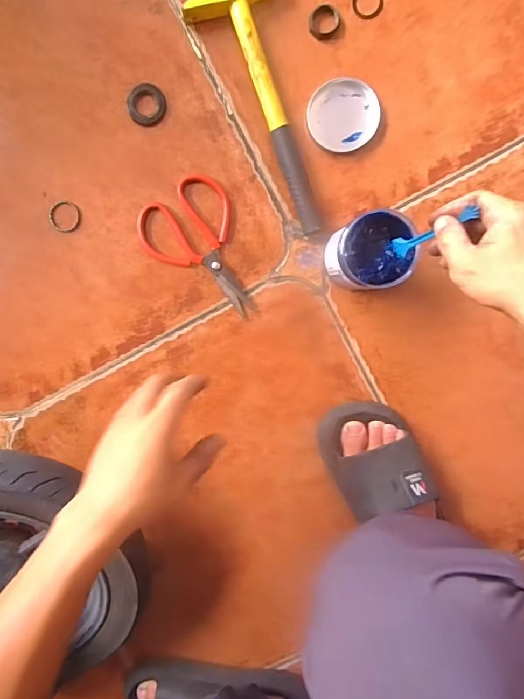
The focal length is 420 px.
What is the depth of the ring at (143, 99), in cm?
53.3
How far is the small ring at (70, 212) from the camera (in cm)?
55.7
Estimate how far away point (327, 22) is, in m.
0.503
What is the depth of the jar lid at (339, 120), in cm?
52.0
